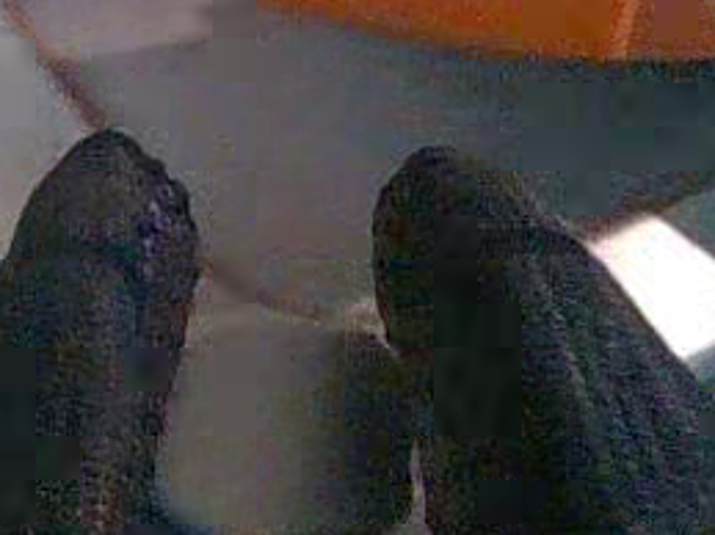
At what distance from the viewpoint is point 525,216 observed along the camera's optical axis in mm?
87

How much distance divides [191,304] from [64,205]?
2.5 centimetres

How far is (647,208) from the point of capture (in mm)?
149

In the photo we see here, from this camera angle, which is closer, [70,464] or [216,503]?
[70,464]

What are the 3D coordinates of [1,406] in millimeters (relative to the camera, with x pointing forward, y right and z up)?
(67, -22, -9)

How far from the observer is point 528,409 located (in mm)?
71

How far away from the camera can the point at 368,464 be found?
106mm

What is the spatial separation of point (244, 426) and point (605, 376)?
0.042 metres

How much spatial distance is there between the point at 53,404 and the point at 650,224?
0.320 ft

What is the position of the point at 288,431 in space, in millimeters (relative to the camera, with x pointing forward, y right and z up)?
(105, -7, -15)

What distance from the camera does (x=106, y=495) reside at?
0.064 meters

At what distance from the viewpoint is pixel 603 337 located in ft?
0.243

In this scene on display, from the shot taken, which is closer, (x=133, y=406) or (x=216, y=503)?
(x=133, y=406)

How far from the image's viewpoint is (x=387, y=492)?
0.105 m

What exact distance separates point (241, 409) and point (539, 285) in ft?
0.122

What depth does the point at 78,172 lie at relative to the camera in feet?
0.308

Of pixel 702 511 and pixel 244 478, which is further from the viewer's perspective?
pixel 244 478

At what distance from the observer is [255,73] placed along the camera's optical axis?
0.145 m

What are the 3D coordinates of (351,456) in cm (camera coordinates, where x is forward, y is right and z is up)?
(10.5, -0.1, -1.7)

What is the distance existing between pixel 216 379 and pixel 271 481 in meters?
0.011
